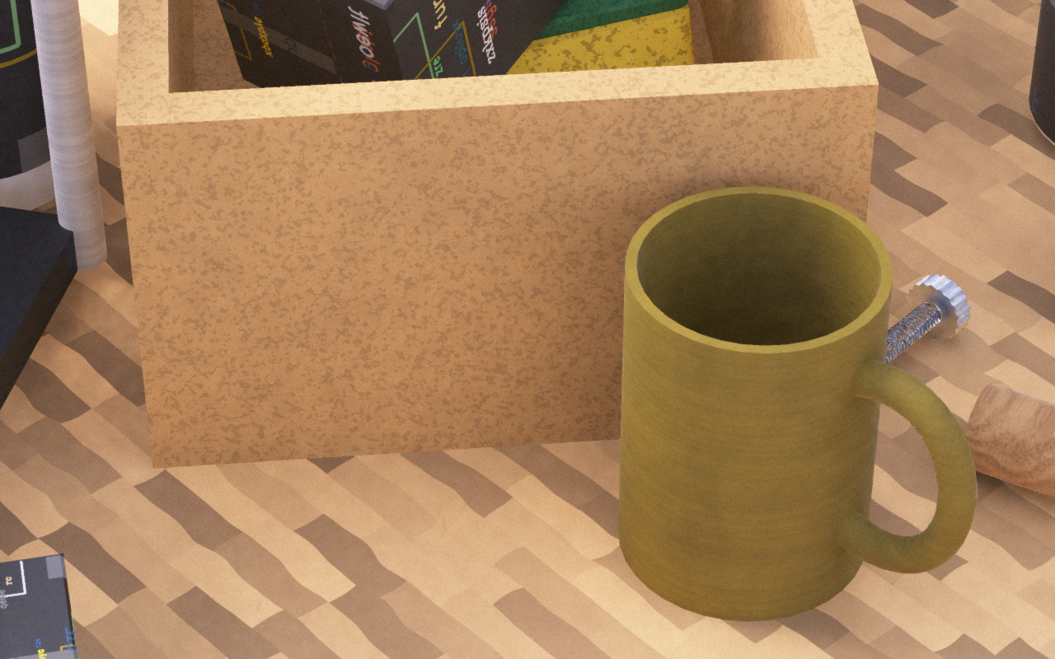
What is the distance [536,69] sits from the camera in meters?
0.921

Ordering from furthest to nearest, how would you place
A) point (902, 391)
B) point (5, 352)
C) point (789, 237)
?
1. point (5, 352)
2. point (789, 237)
3. point (902, 391)

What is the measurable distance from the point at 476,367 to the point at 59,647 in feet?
0.637

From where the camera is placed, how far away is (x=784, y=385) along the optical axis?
2.498 ft

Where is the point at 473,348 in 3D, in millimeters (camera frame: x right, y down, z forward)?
(-15, 5, 844)

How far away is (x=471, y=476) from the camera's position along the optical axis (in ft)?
2.818

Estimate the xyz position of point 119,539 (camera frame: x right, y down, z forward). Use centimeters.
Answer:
(-11.3, 5.8, 83.9)

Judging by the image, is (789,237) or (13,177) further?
(13,177)

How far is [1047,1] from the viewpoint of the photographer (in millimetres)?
956

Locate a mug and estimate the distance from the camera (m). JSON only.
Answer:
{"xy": [768, 422], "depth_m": 0.769}

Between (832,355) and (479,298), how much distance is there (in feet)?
0.382

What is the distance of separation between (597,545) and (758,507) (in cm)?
6.5

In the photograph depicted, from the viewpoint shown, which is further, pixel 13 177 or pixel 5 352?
pixel 13 177

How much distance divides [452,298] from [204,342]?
69mm

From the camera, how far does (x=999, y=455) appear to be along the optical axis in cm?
84.2

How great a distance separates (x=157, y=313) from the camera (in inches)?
32.50

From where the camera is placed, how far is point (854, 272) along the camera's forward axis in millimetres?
802

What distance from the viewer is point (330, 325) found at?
0.834 meters
